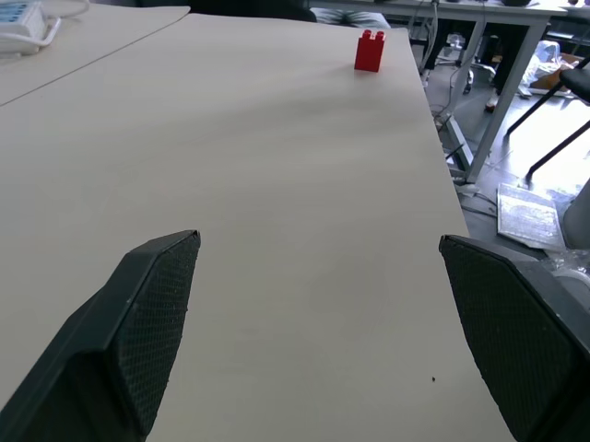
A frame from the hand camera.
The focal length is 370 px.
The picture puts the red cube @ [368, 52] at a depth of 483 millimeters.
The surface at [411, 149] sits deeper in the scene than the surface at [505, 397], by 251 millimeters.
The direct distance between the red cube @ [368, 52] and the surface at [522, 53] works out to 947 millimeters.
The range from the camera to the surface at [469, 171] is 1437 millimeters.
